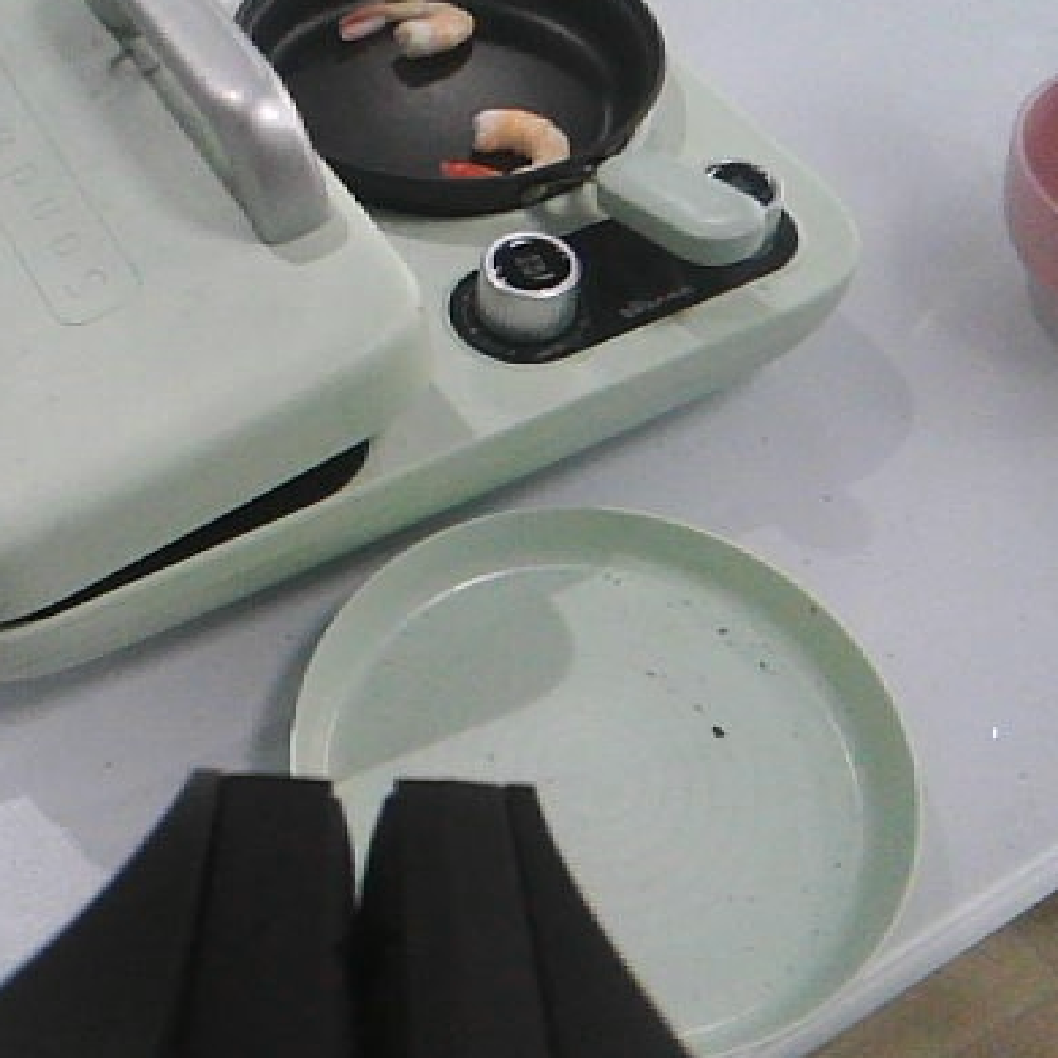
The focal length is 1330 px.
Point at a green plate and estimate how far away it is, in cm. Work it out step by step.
Position in the image: (703, 733)
Edge pixels: (367, 581), (895, 913)
Span in the image = √((895 - 367)² + (913 - 581)²) = 624 px
Real span ≈ 18.3 cm
Depth = focal length · real span / span in the image = 1330 · 18.3 / 624 = 39.0 cm
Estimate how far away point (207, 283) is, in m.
0.380
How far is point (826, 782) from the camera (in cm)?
40.8
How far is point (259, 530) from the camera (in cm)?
39.6
